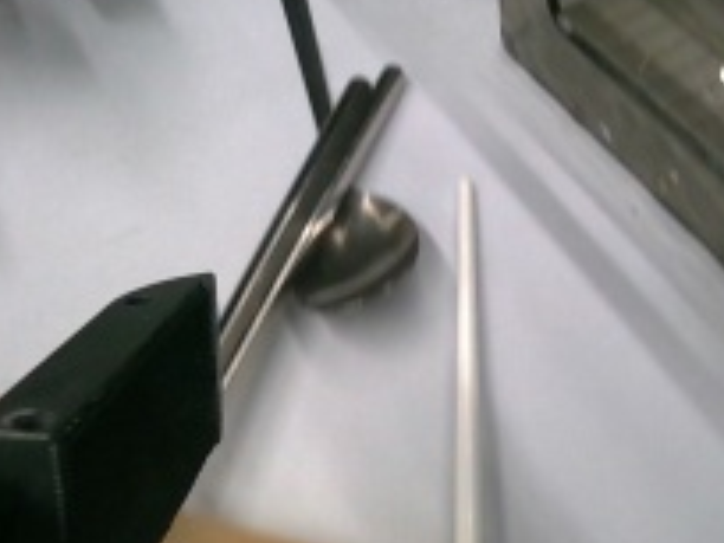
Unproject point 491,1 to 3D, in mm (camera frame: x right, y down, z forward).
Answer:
(46, -96, 269)

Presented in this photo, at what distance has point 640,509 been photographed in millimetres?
166

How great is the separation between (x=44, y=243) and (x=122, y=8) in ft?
0.363

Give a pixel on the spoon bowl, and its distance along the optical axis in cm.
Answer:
[370,250], 20.3 cm

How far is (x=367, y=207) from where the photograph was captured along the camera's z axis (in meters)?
0.215

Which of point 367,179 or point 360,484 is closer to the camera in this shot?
point 360,484

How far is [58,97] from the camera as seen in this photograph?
0.282 meters

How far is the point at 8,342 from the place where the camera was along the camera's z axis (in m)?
0.225

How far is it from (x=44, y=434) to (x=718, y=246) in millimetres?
173

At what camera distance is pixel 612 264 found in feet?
0.658

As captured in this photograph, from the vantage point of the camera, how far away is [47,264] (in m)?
0.238

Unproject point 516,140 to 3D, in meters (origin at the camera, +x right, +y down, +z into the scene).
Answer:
(0.047, -0.040, 0.231)

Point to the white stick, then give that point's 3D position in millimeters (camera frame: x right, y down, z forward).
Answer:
(466, 402), at (26, 32, 187)

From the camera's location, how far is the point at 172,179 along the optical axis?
0.816ft

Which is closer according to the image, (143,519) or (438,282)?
(143,519)

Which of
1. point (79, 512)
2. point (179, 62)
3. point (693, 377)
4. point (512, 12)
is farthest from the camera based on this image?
point (179, 62)

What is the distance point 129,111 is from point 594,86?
156 mm

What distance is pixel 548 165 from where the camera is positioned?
0.733 ft

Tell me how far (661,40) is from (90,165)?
0.622 feet
